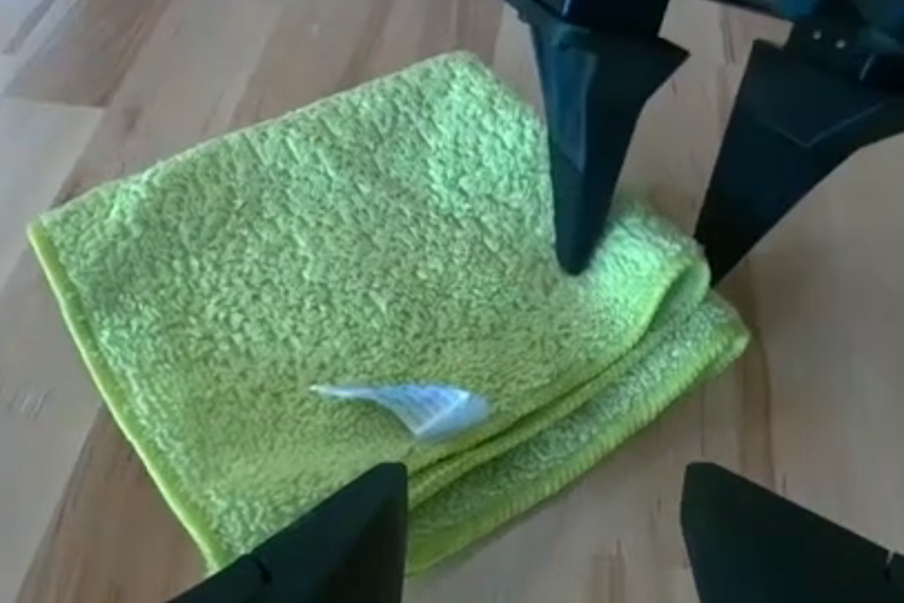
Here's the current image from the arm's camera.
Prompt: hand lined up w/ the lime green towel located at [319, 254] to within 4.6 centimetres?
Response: no

